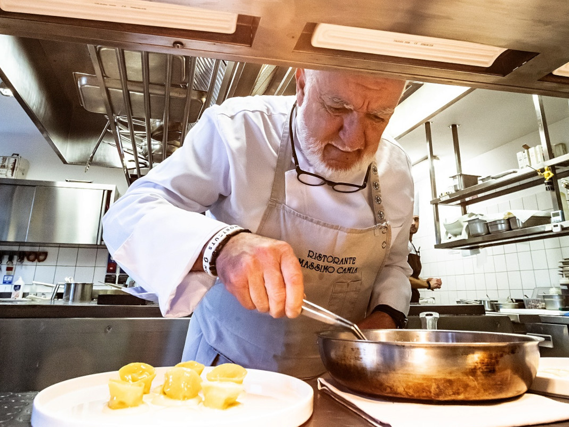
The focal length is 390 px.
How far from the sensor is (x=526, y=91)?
787 millimetres

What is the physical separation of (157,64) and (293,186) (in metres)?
1.16

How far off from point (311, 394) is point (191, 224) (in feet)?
1.24

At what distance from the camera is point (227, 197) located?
3.44 feet

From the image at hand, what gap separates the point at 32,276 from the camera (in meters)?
4.53

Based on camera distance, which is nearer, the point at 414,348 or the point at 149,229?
the point at 414,348

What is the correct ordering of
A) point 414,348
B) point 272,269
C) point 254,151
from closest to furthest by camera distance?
point 414,348 → point 272,269 → point 254,151

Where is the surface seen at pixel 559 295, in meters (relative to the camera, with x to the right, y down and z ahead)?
(2.37, 0.71, 3.37)

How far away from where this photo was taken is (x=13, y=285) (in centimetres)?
438

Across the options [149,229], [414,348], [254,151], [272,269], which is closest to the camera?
[414,348]

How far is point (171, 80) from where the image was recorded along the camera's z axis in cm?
177

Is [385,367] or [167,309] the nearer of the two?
[385,367]

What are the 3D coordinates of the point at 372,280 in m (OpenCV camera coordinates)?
(0.25, 0.19, 1.12)

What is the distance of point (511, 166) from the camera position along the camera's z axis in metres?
4.52

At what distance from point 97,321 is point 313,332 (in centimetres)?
68

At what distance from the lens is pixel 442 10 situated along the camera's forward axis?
0.54 m

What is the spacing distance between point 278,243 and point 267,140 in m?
0.47

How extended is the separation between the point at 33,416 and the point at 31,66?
2145 millimetres

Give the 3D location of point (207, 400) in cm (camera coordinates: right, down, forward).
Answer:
(-11, 26, 54)

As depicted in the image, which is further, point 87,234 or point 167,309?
point 87,234

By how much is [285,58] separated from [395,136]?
9.01ft

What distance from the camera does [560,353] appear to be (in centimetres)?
260

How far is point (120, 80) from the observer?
5.27 ft
